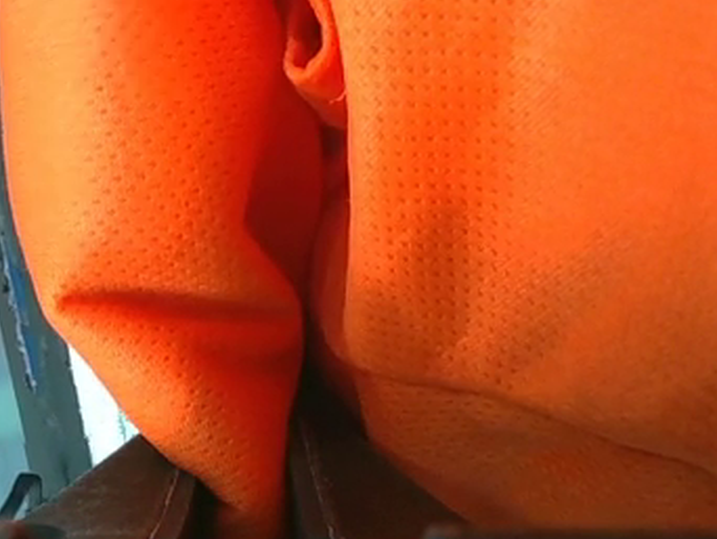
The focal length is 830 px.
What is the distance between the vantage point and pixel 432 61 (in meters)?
0.085

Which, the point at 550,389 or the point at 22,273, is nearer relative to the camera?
the point at 550,389

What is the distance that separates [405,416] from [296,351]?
1.6 centimetres

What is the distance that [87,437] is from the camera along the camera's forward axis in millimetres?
307

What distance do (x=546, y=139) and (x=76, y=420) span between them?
27.7 cm

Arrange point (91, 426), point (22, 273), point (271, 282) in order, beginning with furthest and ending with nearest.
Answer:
point (22, 273) > point (91, 426) > point (271, 282)

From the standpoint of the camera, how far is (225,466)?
9.4 cm

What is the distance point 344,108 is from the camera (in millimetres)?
97

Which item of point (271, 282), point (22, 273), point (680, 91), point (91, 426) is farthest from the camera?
point (22, 273)

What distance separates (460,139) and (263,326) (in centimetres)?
3.2

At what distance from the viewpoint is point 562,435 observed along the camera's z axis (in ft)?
0.313

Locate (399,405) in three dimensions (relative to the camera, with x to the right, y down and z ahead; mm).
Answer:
(5, 17, 104)

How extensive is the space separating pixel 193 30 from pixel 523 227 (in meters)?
0.041

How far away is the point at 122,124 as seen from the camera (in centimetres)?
8.7

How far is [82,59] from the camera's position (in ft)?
0.284

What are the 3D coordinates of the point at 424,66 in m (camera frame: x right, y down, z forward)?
(0.007, -0.021, 0.086)

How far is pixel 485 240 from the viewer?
90 millimetres

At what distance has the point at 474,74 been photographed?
0.280 ft

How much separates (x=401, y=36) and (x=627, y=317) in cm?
3.6

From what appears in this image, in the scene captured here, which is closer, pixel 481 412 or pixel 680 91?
pixel 680 91

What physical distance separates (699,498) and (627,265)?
2.5cm

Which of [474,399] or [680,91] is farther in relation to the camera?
[474,399]

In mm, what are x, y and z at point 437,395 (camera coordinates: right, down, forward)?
(9, 15, 101)
